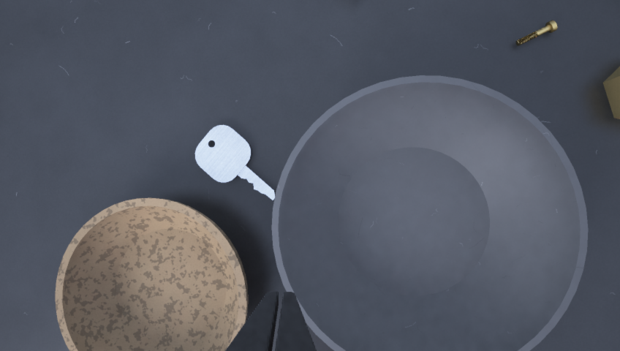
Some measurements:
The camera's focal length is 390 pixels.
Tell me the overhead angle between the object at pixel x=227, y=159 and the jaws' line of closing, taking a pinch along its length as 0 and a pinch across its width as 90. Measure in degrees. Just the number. 40
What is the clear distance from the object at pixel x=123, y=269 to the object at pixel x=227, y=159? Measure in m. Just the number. 0.021
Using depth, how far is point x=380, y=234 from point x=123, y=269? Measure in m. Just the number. 0.146
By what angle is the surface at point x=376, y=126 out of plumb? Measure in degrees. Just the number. 48
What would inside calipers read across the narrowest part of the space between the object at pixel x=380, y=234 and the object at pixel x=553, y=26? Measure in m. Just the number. 0.046
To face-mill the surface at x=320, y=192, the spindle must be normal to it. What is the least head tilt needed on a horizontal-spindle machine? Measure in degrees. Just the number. 51
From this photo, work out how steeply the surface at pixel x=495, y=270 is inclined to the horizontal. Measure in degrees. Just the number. 37
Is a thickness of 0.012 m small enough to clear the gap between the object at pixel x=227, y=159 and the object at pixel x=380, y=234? yes
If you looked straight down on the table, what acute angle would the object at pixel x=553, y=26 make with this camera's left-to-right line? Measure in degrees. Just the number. 25
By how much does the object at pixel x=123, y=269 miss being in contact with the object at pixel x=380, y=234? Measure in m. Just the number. 0.021
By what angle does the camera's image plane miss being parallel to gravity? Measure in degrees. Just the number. 83
